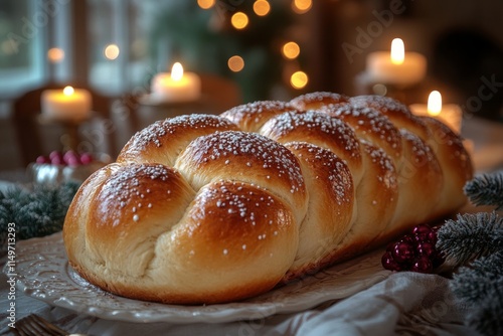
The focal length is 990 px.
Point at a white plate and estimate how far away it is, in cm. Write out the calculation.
Location: (104, 305)
Opposite edges: (4, 269), (384, 278)
Span in pixels = sqrt((384 - 4)**2 + (278 - 269)**2) = 380 px
True span ~ 24.6 cm
Distance from the camera = focal length * true span / span in pixels = 990 * 24.6 / 380 = 64.1 cm
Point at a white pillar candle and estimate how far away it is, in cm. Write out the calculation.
Location: (396, 65)
Opposite edges: (366, 64), (426, 66)
Span in pixels = sqrt((426 - 366)**2 + (66 - 64)**2) = 60 px
True span ~ 7.7 cm
Distance from the camera = focal length * true span / span in pixels = 990 * 7.7 / 60 = 127.0 cm
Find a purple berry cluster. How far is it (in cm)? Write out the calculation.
Location: (413, 252)
Opposite edges: (382, 264), (436, 242)
Span in pixels = sqrt((436 - 382)**2 + (264 - 242)**2) = 58 px
True span ~ 4.0 cm
Distance from the camera = focal length * true span / span in pixels = 990 * 4.0 / 58 = 68.3 cm
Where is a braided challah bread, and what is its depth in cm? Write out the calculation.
Location: (260, 195)
Opposite edges: (66, 240), (465, 150)
Span in pixels = sqrt((465 - 66)**2 + (240 - 150)**2) = 409 px
True span ~ 27.4 cm
Distance from the camera = focal length * true span / span in pixels = 990 * 27.4 / 409 = 66.3 cm
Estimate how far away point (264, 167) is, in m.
0.656
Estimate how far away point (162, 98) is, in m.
1.405
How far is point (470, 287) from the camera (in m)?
0.587
